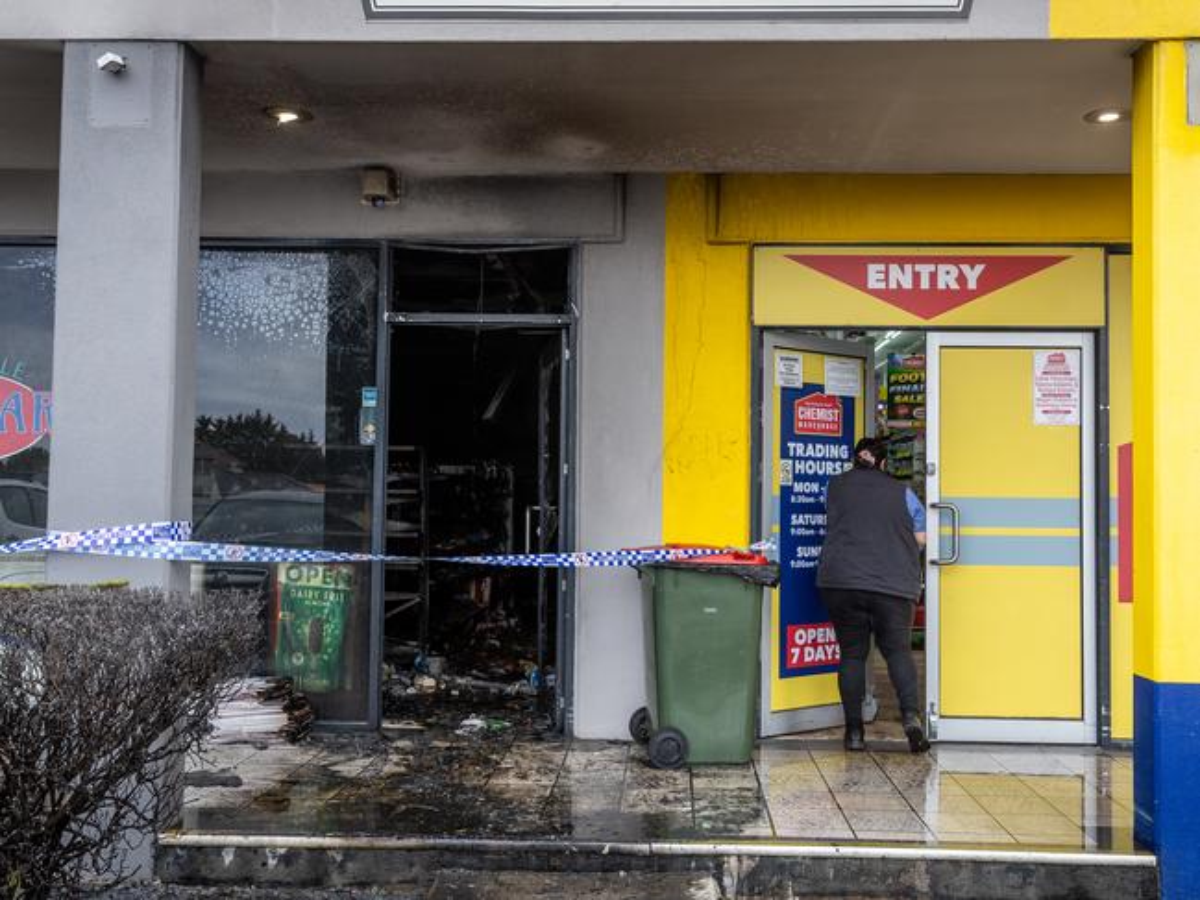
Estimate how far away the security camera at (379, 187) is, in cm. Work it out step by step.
Edges: (379, 165), (379, 208)
Physical span ≈ 25.5 cm
Span in pixels = 208 − 165 = 43 px
Focal length ≈ 1170 px
Depth = focal length × physical span ÷ span in pixels = 1170 × 25.5 ÷ 43 = 693.8 cm
